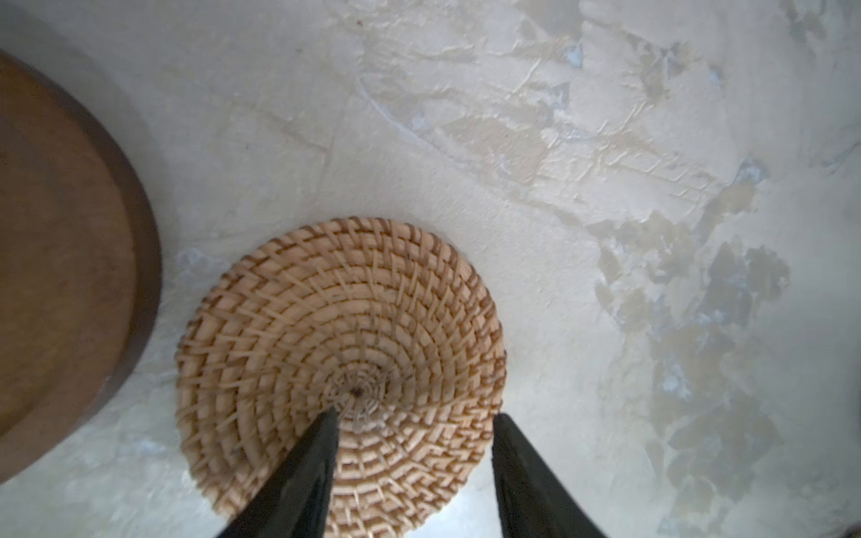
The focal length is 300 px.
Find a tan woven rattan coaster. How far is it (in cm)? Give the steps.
Position in the image: (344, 326)
Edges: (178, 377), (505, 377)
Size in the image = 505 - 178 = 327 px
Actual size ≈ 10.6 cm
Depth = focal length × actual size / size in the image = 300 × 10.6 / 327 = 9.7 cm
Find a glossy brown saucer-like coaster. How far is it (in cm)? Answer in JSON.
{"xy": [61, 260], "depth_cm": 7.3}
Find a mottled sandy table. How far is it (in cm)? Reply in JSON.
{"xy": [606, 117], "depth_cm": 12.1}
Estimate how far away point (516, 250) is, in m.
0.12
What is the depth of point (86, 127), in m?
0.07
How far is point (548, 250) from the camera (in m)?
0.12
